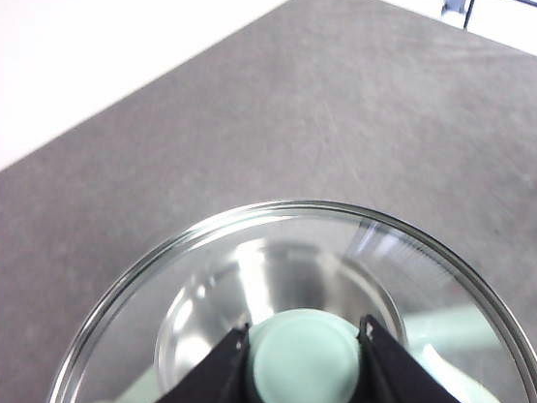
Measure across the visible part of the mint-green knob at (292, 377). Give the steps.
Physical size ≈ 2.6 cm
Opposite edges: (246, 378), (359, 376)
Apparent size = √((359 − 246)² + (378 − 376)²) = 113 px
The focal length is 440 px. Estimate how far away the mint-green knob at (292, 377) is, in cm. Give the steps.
Depth = focal length × physical size / apparent size = 440 × 2.6 / 113 = 10.1 cm
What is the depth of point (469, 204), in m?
0.521
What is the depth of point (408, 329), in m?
0.161
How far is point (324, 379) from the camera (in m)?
0.101
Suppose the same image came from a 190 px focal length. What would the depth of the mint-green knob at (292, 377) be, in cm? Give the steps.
Depth = focal length × physical size / apparent size = 190 × 2.6 / 113 = 4.4 cm
